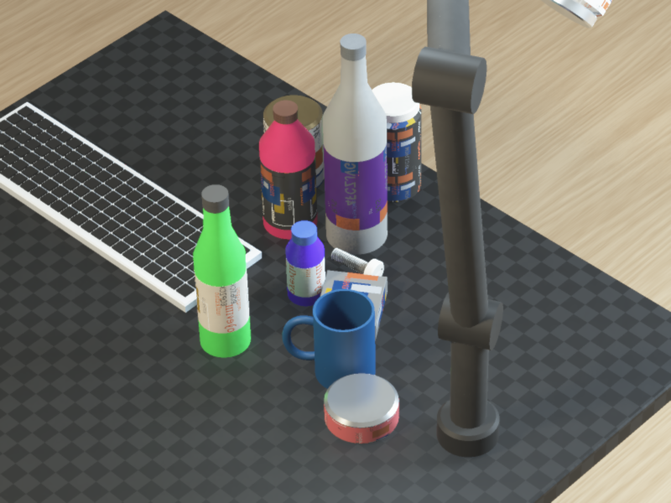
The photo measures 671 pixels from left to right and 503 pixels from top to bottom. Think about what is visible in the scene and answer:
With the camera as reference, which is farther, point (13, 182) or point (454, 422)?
point (13, 182)

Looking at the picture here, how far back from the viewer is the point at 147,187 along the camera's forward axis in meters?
3.057

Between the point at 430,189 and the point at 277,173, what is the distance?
0.234m

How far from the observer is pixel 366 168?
2.891 metres

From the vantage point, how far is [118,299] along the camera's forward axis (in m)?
2.932

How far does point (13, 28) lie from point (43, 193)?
4.639 feet

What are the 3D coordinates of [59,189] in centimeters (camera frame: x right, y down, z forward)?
(-34.7, -7.8, 305.6)

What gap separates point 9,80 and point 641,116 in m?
1.113

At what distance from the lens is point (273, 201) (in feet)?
9.744

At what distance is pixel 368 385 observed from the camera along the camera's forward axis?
276.9cm

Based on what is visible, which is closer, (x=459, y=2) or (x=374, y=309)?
(x=459, y=2)

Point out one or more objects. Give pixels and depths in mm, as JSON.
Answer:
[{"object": "bottle", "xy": [287, 172], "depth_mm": 2931}, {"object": "bolt", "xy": [358, 263], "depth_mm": 2940}]

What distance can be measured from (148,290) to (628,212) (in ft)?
4.217

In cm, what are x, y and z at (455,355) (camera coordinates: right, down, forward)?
(13.1, 11.4, 265.0)

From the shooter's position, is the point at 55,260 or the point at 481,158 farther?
the point at 481,158

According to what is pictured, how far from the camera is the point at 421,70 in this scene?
7.438ft

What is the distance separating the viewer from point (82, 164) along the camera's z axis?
3.091 m

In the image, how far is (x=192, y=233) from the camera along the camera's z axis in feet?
9.829
